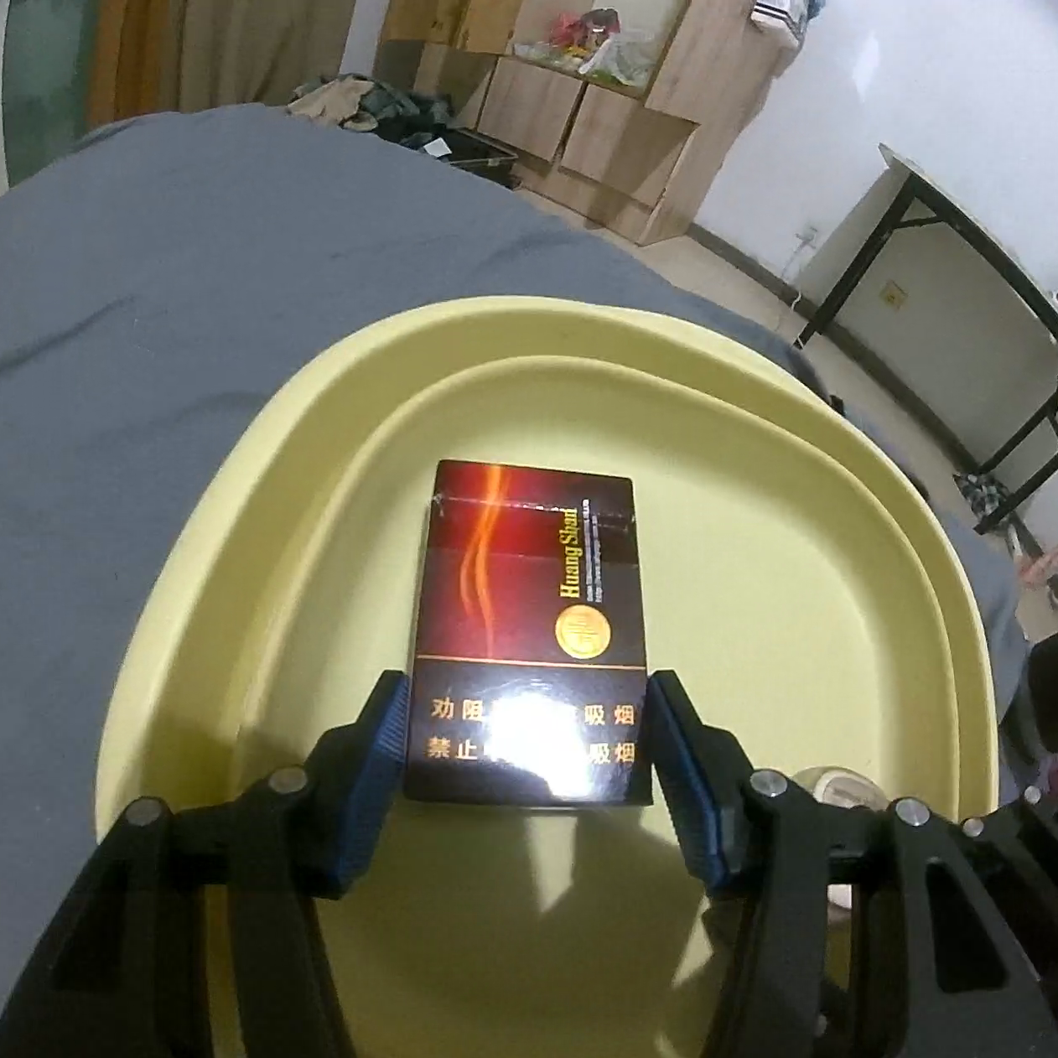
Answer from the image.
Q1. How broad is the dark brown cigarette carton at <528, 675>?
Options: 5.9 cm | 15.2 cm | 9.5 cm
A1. 5.9 cm

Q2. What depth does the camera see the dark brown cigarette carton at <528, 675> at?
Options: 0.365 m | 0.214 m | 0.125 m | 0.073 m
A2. 0.125 m

